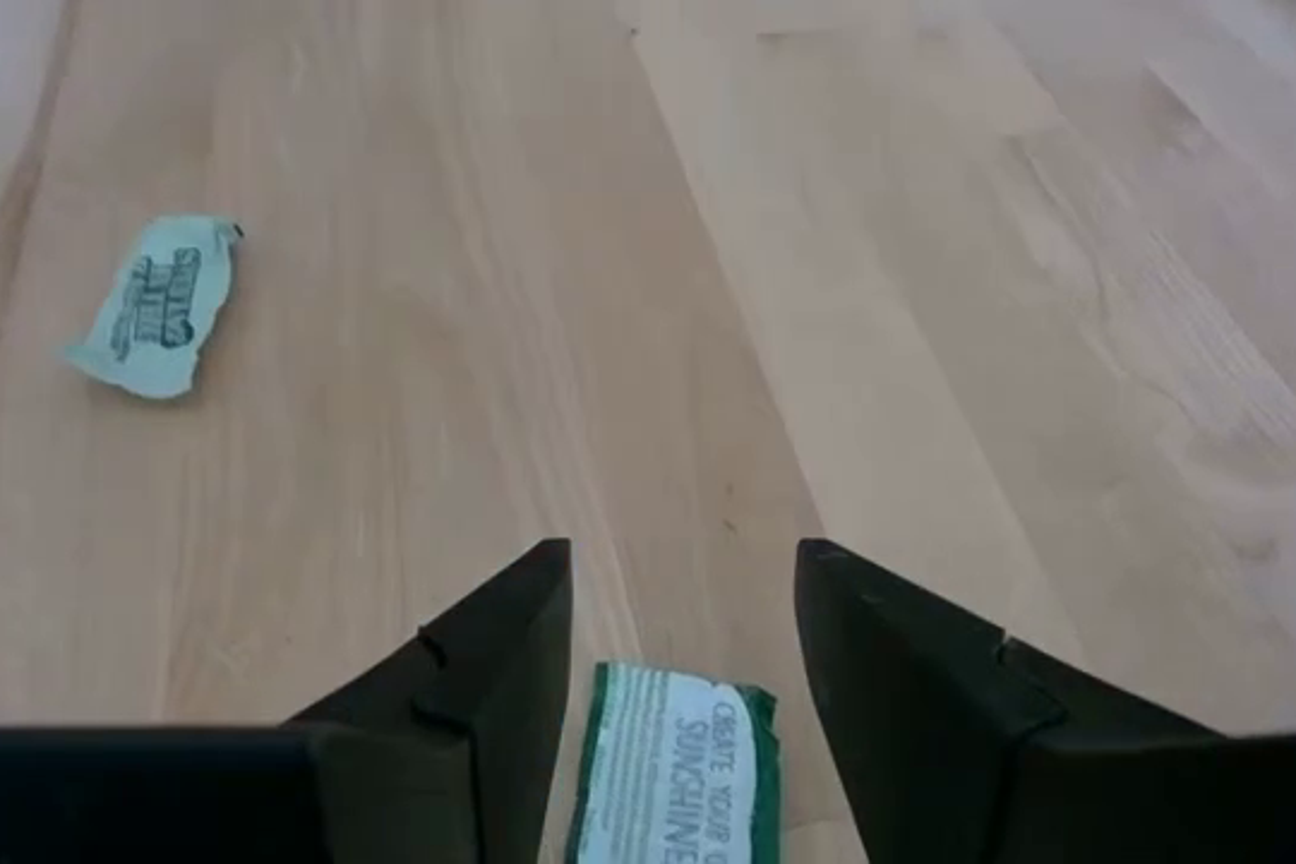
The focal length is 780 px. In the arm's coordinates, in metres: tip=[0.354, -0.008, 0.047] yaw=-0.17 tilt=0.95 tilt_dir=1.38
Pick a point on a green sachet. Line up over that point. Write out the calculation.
Green sachet: at (673, 757)
Spot straight below the gripper: (652, 682)
Gap right in the picture ~ 0.003 m
Gap up in the picture ~ -0.014 m
Picture right, in the arm's axes = (cos(yaw), sin(yaw)) = (cos(-0.17), sin(-0.17)) = (0.986, -0.169)
Picture up, in the arm's axes = (-sin(yaw), cos(yaw)) = (0.169, 0.986)
Move = gap right * picture right + gap up * picture up = 0.003 * (0.986, -0.169) + (-0.014) * (0.169, 0.986) = (0.001, -0.014) m
Goal = tip + move = (0.354, -0.008) + (0.001, -0.014) = (0.355, -0.022) m
Length of the move = sqrt(0.001**2 + (-0.014)**2) = 0.014 m
Lined up to begin with (within 0.02 m)? 0.014 < 0.02, so yes
